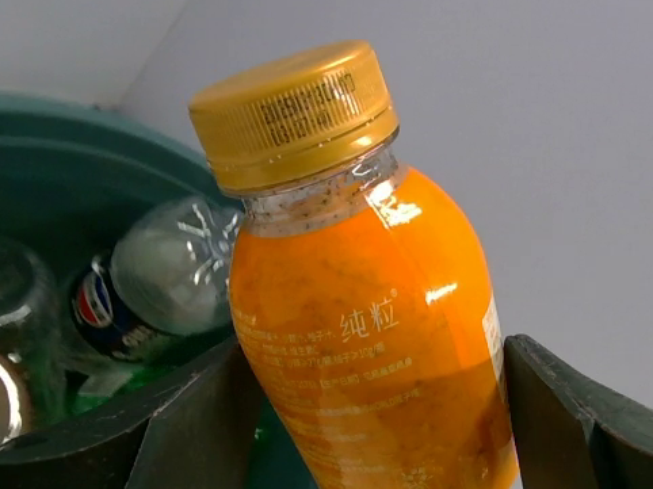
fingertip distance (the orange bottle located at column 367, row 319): 2.0in.
